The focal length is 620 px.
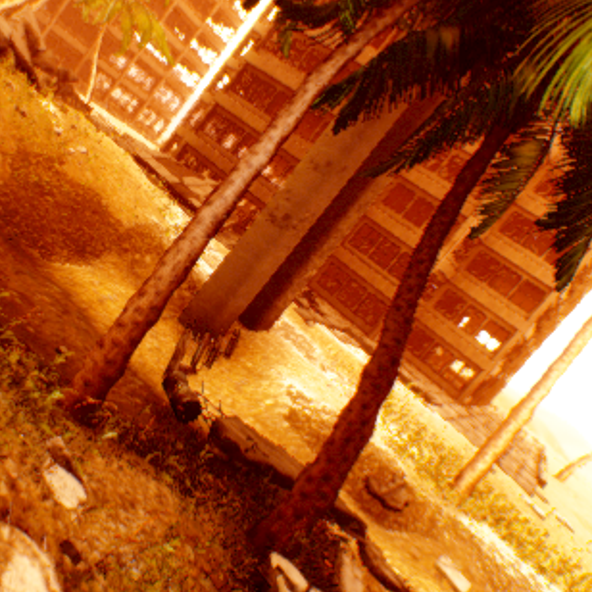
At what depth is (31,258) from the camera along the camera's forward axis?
599 inches

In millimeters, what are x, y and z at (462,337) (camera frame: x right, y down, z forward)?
(9456, 2227, 39899)

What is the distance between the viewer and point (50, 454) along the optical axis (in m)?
5.38

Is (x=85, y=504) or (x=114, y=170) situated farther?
(x=114, y=170)

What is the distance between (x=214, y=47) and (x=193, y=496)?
62.3 metres

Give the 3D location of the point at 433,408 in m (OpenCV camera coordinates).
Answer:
(5.73, 4.81, 29.67)

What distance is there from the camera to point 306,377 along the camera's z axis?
2078cm

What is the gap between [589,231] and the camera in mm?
10236

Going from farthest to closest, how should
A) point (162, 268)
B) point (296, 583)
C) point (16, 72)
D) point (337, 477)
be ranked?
point (16, 72)
point (337, 477)
point (162, 268)
point (296, 583)

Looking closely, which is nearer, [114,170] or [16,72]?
[16,72]

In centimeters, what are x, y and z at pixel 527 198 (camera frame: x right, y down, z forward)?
(1333, -604, 3972)

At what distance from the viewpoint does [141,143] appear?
156 ft

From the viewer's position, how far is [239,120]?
35.6 meters

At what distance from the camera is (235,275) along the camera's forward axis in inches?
744

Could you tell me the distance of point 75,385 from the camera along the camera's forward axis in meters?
7.01

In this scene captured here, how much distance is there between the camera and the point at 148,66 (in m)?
56.9

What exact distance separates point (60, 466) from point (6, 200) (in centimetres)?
1240

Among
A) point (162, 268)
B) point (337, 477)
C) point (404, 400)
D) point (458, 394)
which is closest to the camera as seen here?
point (162, 268)

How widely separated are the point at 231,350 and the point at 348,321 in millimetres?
17672

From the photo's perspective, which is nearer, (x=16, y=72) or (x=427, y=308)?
(x=16, y=72)

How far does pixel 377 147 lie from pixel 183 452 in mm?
13778

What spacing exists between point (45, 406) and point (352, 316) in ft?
105

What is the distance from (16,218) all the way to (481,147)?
11.9m
